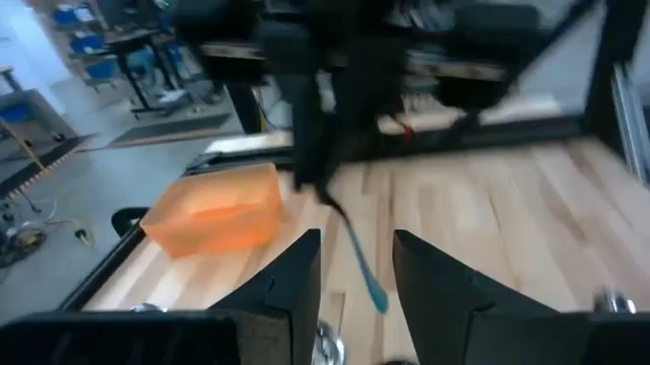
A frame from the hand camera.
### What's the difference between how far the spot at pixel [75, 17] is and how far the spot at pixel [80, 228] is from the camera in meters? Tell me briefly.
Just about 2.17m.

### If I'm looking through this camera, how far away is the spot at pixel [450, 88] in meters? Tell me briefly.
Roughly 0.18m from the viewpoint.

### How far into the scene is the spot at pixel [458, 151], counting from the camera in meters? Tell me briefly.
It's roughly 0.56m from the lens.

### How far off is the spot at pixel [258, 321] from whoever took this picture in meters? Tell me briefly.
0.04m.

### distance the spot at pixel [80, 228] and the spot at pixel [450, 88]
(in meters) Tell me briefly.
I'd say 2.87m.

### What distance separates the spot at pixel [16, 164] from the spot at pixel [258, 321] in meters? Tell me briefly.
Around 4.72m.

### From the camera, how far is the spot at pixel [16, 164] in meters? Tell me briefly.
The depth is 3.44m.

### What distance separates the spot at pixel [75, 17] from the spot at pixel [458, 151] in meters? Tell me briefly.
Best guess: 5.89m.

